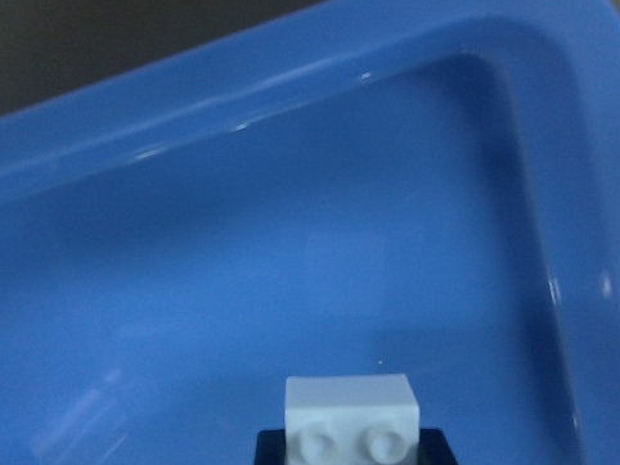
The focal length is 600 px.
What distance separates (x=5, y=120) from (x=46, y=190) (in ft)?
0.132

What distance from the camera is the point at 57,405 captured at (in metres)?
0.219

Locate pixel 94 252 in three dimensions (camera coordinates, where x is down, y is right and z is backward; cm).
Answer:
(0.7, -7.2, -19.7)

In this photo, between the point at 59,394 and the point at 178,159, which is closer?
the point at 178,159

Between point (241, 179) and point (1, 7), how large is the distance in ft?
0.277

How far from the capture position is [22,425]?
22.3 centimetres

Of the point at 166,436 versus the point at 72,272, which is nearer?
the point at 72,272

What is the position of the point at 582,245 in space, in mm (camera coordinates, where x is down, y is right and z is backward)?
(4, 77, -171)

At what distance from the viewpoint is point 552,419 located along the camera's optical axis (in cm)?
21.1

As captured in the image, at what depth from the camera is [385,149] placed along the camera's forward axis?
182mm

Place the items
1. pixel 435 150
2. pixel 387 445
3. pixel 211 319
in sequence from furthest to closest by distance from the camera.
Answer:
pixel 211 319 → pixel 435 150 → pixel 387 445

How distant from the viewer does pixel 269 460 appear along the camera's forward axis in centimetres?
13.7

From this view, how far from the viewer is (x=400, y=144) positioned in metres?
0.181

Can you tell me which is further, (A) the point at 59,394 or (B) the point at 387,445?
(A) the point at 59,394

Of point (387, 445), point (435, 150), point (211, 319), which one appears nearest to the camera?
point (387, 445)

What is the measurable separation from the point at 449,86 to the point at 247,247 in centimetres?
7.9

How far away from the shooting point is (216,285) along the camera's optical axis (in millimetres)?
200

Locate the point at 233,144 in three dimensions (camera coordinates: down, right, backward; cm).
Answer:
(-2.7, -2.3, -18.3)

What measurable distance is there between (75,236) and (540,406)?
0.170 meters

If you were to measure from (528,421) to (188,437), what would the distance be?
0.407 ft

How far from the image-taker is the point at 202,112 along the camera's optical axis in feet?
0.509

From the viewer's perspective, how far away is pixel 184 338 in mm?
207

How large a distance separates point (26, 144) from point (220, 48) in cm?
5.8
